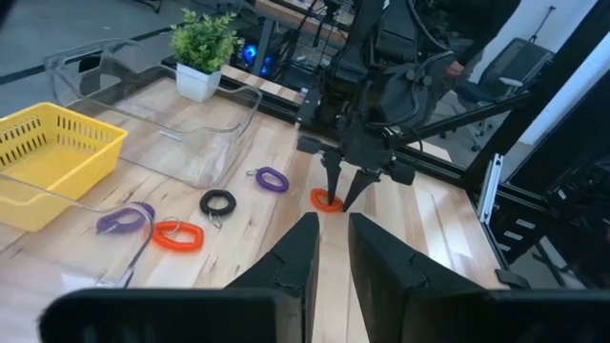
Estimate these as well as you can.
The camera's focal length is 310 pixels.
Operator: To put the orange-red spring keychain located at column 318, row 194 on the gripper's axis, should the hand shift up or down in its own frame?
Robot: down
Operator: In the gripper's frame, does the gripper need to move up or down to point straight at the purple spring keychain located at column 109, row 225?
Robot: down
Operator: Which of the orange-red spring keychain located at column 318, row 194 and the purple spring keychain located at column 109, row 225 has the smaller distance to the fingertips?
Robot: the purple spring keychain
